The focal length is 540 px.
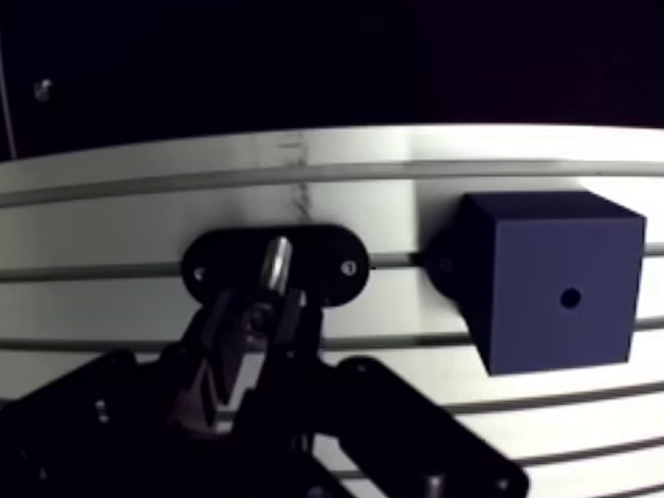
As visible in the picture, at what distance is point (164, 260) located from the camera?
0.30 meters

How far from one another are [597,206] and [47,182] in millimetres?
306

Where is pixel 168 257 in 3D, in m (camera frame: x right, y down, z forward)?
(-0.094, 0.005, 0.302)

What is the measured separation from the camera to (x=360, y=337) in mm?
313

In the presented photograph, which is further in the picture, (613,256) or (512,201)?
(512,201)

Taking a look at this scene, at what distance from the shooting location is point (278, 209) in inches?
11.50

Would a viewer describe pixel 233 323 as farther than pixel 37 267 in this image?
No

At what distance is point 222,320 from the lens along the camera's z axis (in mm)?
159

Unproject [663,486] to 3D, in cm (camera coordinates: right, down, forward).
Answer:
(26.3, 18.9, 34.1)

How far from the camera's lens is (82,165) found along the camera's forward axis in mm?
290

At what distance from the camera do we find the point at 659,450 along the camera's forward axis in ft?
1.08

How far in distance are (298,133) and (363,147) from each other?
0.04 meters

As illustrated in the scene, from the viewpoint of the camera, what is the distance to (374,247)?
0.29 metres

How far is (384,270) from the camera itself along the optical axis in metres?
0.30

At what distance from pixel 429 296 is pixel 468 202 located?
0.206 feet

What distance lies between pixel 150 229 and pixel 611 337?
252 millimetres

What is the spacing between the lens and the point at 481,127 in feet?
0.90

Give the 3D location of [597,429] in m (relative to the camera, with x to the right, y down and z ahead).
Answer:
(0.181, 0.124, 0.324)

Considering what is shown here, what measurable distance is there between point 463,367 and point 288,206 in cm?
14.1

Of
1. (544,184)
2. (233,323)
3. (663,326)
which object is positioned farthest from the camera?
(663,326)

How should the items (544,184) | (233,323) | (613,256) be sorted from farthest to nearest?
(544,184)
(613,256)
(233,323)

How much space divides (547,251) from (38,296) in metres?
0.30
